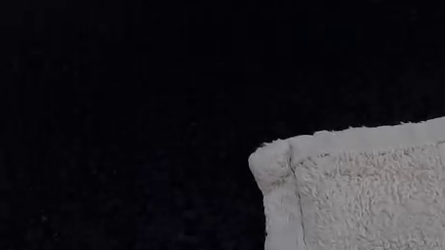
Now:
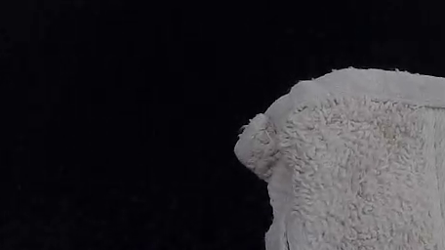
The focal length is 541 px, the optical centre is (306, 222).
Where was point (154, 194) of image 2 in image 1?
[201, 223]
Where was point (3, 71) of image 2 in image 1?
[30, 69]
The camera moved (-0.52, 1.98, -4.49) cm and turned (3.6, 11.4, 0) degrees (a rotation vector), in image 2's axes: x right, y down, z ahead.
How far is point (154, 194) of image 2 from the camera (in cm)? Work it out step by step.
Match in image 1: (201, 223)
Lens distortion: too large to triangulate
Depth ≈ 19.1 cm
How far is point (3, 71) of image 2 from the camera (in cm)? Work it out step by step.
Match in image 1: (30, 69)
Lens distortion: too large to triangulate
Depth ≈ 21.3 cm
